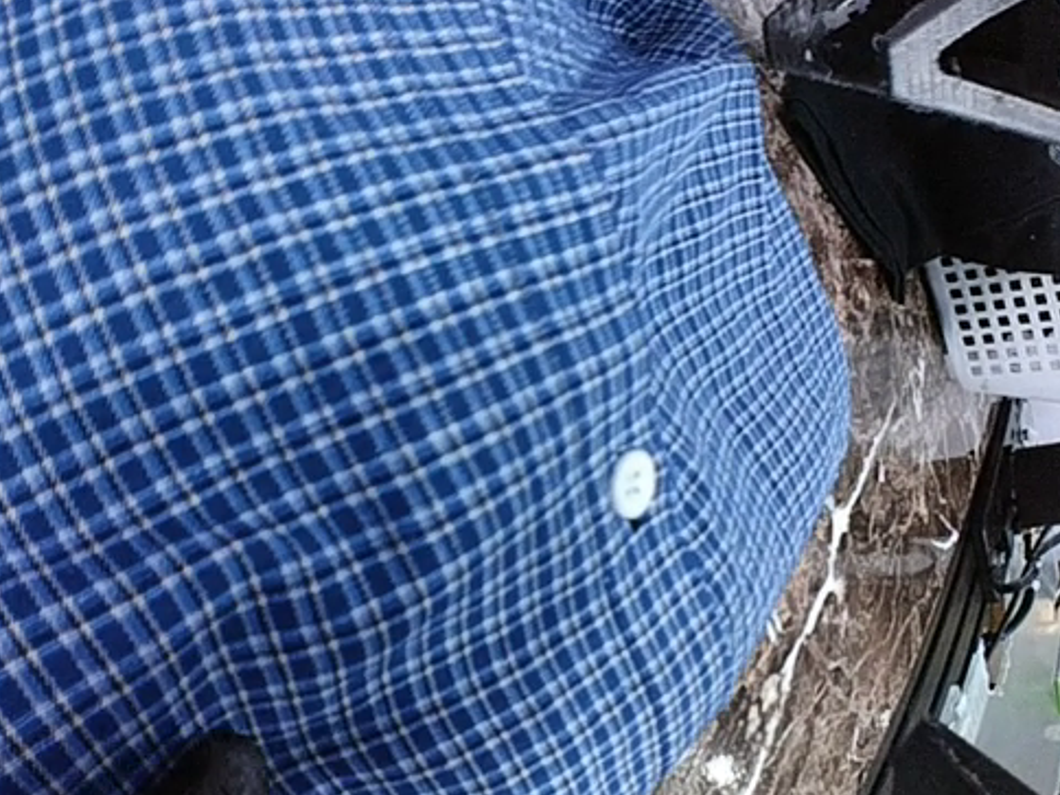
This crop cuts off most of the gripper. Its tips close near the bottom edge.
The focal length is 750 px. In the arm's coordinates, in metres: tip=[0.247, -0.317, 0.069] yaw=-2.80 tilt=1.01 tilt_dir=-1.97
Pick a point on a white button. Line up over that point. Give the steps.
White button: pixel (636, 471)
Where the gripper would land: (450, 746)
Gap right in the picture ≈ 0.034 m
Gap up in the picture ≈ 0.048 m
Picture right, in the arm's axes = (cos(yaw), sin(yaw)) = (cos(-2.80), sin(-2.80)) = (-0.942, -0.335)
Picture up, in the arm's axes = (-sin(yaw), cos(yaw)) = (0.335, -0.942)
Move = gap right × picture right + gap up × picture up = 0.034 × (-0.942, -0.335) + 0.048 × (0.335, -0.942) = (-0.016, -0.057) m
Goal = tip + move = (0.247, -0.317) + (-0.016, -0.057) = (0.231, -0.374) m
Length of the move = √((-0.016)² + (-0.057)²) = 0.059 m
Lined up before moving (within 0.02 m)? 0.059 ≥ 0.02, so no
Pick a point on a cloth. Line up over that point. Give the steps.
Cloth: pixel (927, 187)
Where the gripper would land: (450, 746)
Gap right in the picture ≈ 0.306 m
Gap up in the picture ≈ 0.225 m
Picture right, in the arm's axes = (cos(yaw), sin(yaw)) = (cos(-2.80), sin(-2.80)) = (-0.942, -0.335)
Picture up, in the arm's axes = (-sin(yaw), cos(yaw)) = (0.335, -0.942)
Move = gap right × picture right + gap up × picture up = 0.306 × (-0.942, -0.335) + 0.225 × (0.335, -0.942) = (-0.213, -0.314) m
Goal = tip + move = (0.247, -0.317) + (-0.213, -0.314) = (0.034, -0.631) m
Length of the move = √((-0.213)² + (-0.314)²) = 0.379 m
Lined up before moving (within 0.02 m)? 0.379 ≥ 0.02, so no
